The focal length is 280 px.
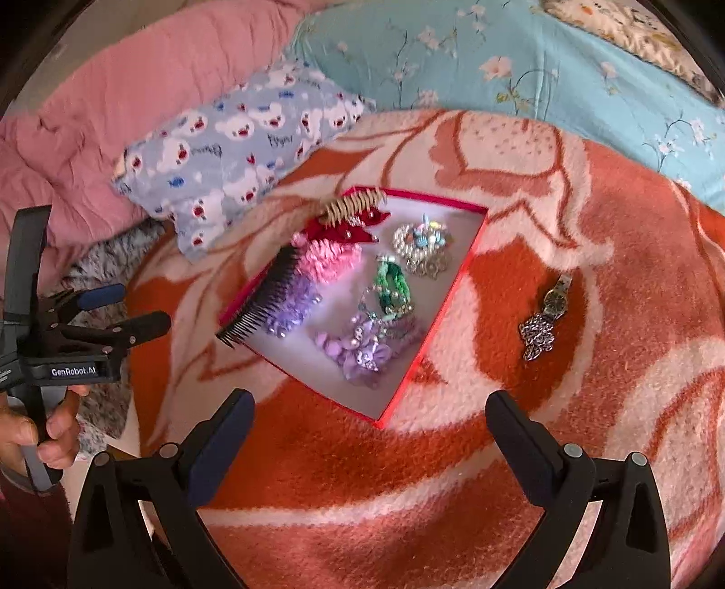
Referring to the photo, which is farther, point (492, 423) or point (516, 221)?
point (516, 221)

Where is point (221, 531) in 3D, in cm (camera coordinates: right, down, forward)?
(-13.4, 20.1, 17.0)

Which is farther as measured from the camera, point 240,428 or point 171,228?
point 171,228

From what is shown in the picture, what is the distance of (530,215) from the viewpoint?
13.07 inches

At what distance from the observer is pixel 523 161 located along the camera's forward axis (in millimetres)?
379

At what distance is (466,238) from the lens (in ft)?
1.040

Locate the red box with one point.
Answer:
(435, 313)

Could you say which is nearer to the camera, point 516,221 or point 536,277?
point 536,277

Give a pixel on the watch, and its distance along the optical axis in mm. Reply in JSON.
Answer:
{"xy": [555, 297], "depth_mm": 261}

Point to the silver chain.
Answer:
[537, 338]

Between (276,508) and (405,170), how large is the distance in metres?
0.502

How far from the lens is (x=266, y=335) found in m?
0.288

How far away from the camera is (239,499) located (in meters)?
0.187

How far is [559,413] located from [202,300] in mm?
446

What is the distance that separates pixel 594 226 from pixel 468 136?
28.8 cm

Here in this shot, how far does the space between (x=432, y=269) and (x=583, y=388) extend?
199 millimetres

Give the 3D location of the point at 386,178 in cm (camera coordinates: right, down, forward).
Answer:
(3.3, -22.7, 44.1)

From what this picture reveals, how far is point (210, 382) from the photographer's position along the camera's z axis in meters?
0.248

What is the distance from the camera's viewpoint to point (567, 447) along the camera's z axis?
0.062 m

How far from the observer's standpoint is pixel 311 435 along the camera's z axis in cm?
21.9

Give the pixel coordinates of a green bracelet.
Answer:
(392, 283)
